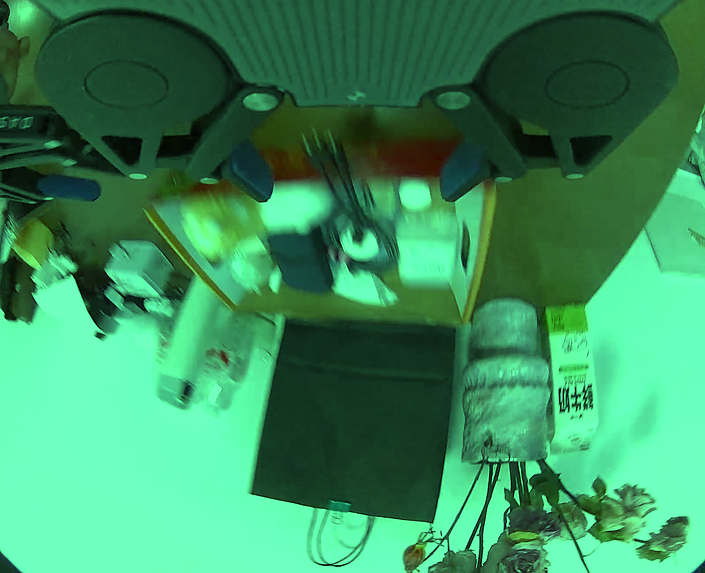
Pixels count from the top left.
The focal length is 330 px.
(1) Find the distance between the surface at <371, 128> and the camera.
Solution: 26.1 centimetres
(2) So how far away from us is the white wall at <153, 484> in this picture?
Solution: 45.5 centimetres
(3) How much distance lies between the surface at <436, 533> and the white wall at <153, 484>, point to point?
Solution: 51.8 centimetres
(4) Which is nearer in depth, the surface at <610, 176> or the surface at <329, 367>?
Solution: the surface at <610, 176>
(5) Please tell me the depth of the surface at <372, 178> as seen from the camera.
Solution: 22.6 centimetres
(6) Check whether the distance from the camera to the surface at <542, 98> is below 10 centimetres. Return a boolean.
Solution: true
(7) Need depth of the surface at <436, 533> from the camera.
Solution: 38.1 centimetres
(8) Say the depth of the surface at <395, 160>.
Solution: 23.8 centimetres
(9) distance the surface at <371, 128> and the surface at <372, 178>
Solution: 6.7 centimetres
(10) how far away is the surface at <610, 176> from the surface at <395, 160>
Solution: 22.6 centimetres
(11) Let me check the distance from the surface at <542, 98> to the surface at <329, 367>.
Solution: 43.4 centimetres
